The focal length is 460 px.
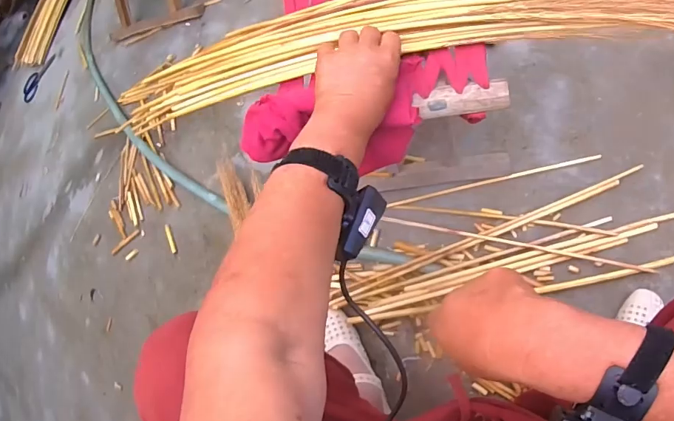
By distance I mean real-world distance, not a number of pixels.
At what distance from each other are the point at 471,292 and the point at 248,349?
0.164 metres

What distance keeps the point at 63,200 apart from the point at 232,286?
1.112 metres

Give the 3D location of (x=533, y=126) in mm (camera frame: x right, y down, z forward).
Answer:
(315, -144, 688)

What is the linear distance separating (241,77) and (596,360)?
51.6 centimetres

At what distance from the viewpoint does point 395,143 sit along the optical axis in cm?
48.5

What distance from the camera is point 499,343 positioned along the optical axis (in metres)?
0.265

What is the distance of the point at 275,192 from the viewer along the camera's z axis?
34.1cm

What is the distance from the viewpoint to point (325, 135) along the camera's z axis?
38.4 centimetres

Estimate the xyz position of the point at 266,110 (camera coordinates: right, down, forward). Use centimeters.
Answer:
(-7.6, -10.4, 46.6)

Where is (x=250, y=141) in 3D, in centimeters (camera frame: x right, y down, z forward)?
(-9.8, -7.6, 49.8)

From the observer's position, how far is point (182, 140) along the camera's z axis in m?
0.967

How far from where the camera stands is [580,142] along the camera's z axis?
66.0 cm

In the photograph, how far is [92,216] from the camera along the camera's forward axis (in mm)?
1046

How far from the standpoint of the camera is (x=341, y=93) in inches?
16.05

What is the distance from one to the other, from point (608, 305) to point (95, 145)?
4.025ft

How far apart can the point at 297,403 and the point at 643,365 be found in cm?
20.4

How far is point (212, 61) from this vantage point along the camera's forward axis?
0.594 meters

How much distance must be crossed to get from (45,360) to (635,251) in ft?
4.819
